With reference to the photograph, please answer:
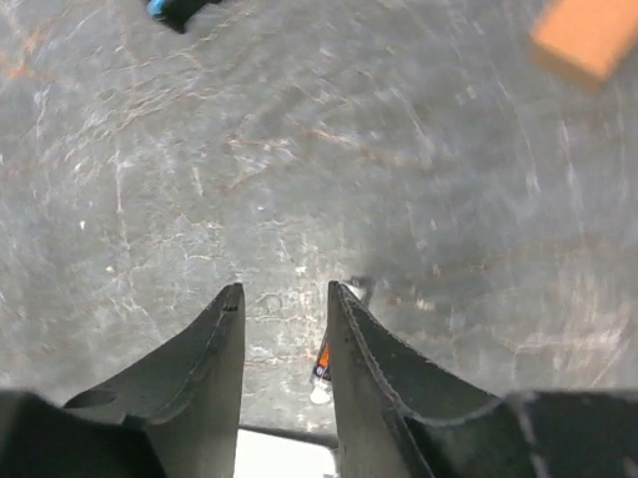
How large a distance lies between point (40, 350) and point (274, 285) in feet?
0.427

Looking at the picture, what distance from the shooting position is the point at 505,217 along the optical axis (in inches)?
7.58

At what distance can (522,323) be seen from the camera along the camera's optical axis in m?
0.191

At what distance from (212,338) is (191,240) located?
13.7cm

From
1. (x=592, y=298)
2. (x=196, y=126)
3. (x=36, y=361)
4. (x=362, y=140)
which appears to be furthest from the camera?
(x=36, y=361)

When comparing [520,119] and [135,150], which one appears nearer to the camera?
[520,119]

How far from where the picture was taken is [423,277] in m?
0.201

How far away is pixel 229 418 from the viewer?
10.0 cm

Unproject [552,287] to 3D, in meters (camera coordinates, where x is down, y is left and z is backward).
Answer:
(0.017, -0.079, -0.188)

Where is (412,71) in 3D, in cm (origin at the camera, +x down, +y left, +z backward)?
(-6.2, -3.5, -20.2)

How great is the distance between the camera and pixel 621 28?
15.9 cm

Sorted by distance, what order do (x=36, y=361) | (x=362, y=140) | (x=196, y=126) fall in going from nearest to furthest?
1. (x=362, y=140)
2. (x=196, y=126)
3. (x=36, y=361)

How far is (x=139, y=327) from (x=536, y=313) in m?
0.165

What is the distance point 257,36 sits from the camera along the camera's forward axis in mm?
221

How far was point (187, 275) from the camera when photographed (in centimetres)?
23.2

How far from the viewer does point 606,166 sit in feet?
0.600

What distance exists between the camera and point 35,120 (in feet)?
0.848

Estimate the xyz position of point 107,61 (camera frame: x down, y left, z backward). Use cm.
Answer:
(-8.2, 9.8, -24.4)

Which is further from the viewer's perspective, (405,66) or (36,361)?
(36,361)

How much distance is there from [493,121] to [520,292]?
6.1cm

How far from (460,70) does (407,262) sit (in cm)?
7.2

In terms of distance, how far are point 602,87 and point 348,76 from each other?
0.088 metres

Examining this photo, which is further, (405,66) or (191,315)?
(191,315)
